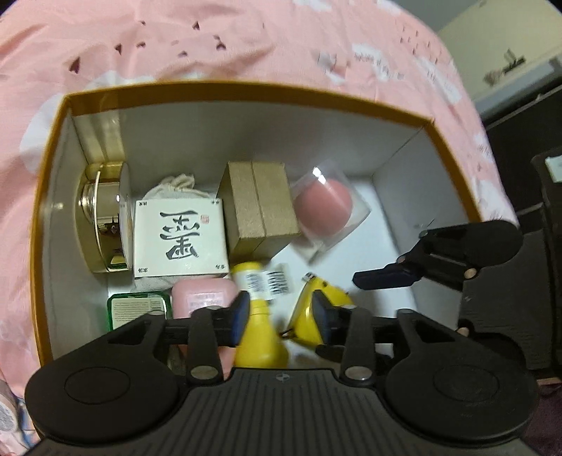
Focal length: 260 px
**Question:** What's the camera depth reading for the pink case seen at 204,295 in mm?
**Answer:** Its depth is about 155 mm.

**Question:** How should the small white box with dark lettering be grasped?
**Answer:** Gently, by its opposite sides

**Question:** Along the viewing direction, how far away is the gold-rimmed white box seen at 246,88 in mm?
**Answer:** Maybe 142 mm.

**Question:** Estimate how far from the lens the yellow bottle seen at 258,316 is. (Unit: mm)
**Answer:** Estimated at 178 mm.

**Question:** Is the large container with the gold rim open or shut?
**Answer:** The container is open at the top.

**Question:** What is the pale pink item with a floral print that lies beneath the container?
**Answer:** A floral fabric or bedcover

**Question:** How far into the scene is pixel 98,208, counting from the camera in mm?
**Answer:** Somewhere near 119 mm.

